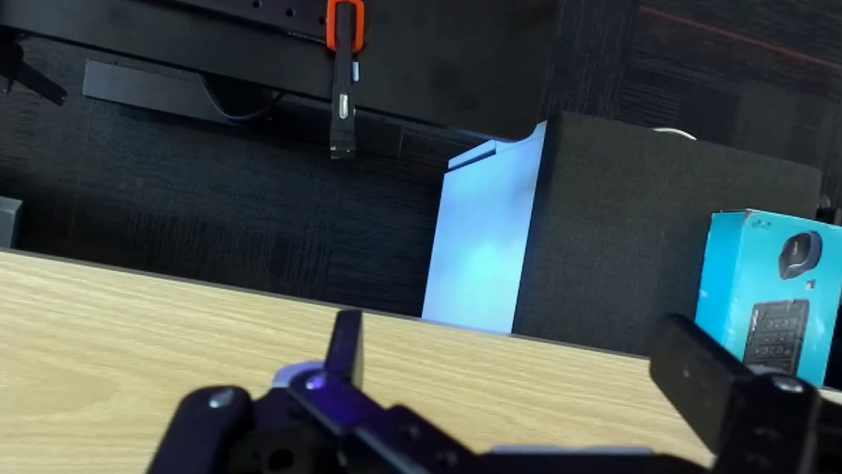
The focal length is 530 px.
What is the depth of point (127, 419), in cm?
40.3
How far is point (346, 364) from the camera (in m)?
0.125
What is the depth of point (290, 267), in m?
1.194
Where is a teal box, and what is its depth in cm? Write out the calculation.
Pixel: (777, 285)
Edge pixels: (700, 279), (838, 307)
Size in pixels = √((838 - 700)² + (307 - 279)²) = 141 px
Real size ≈ 20.1 cm
Distance from the camera = focal length · real size / size in pixels = 530 · 20.1 / 141 = 75.6 cm
